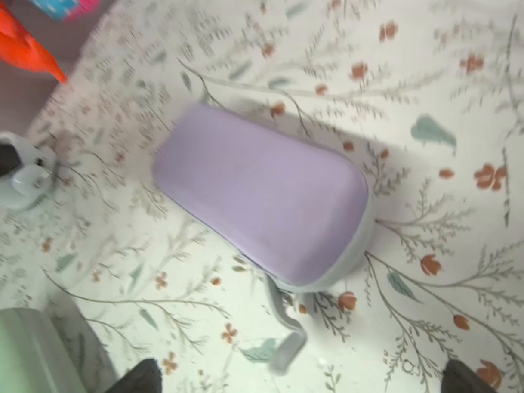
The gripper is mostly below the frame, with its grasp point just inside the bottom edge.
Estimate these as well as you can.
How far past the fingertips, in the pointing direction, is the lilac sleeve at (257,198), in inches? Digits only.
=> 3.9
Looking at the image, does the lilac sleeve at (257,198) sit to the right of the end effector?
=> no
